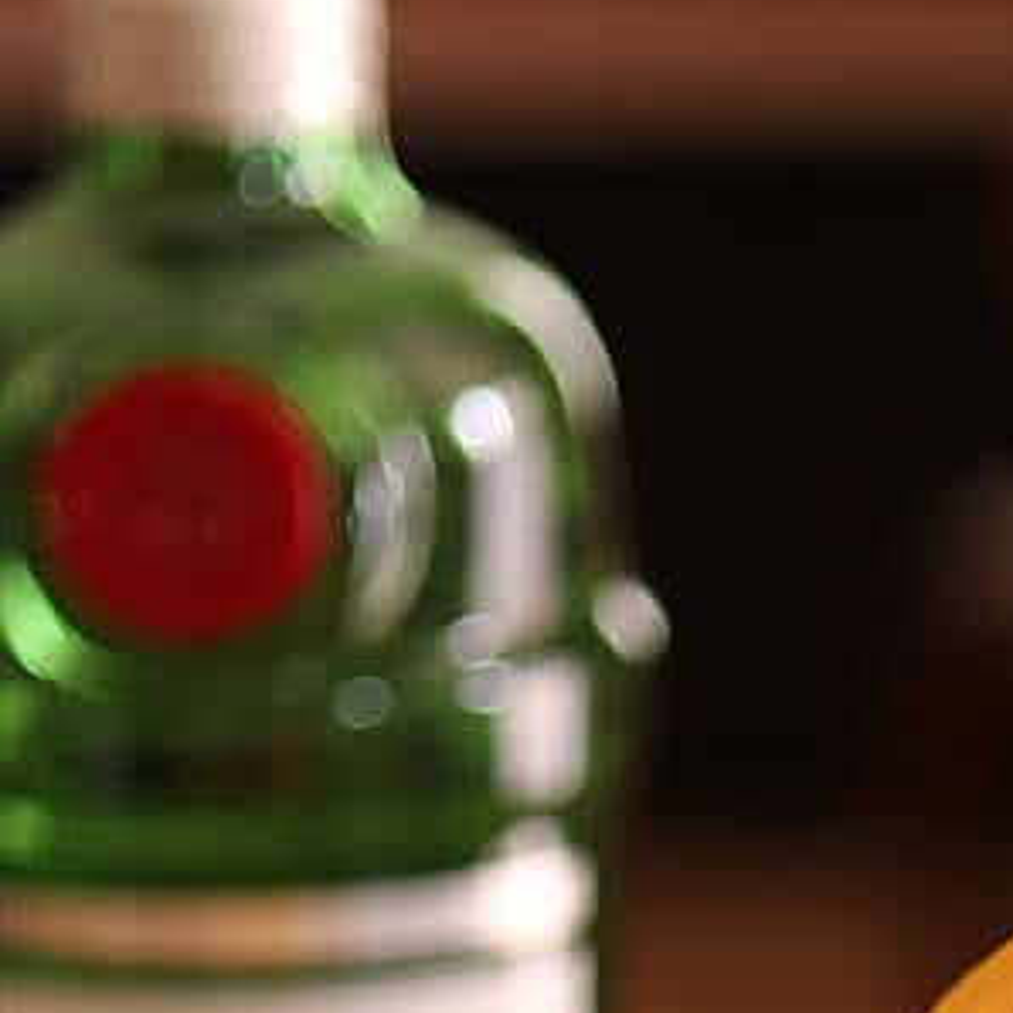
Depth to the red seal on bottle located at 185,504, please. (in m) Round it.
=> approx. 0.70 m
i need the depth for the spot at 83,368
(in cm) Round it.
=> approx. 71 cm
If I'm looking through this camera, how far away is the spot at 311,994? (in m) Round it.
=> approx. 0.69 m
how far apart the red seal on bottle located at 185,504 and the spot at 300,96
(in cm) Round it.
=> approx. 4 cm
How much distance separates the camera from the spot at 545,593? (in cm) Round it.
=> approx. 72 cm
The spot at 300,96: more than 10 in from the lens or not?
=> yes
